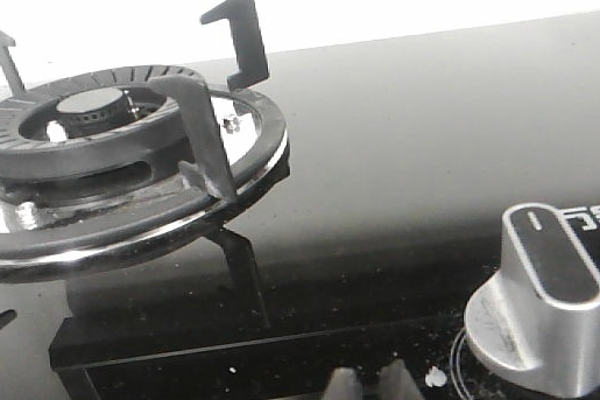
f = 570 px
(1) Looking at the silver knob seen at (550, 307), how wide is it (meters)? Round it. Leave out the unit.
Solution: 0.04
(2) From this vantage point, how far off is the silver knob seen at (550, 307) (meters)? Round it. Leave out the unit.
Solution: 0.13
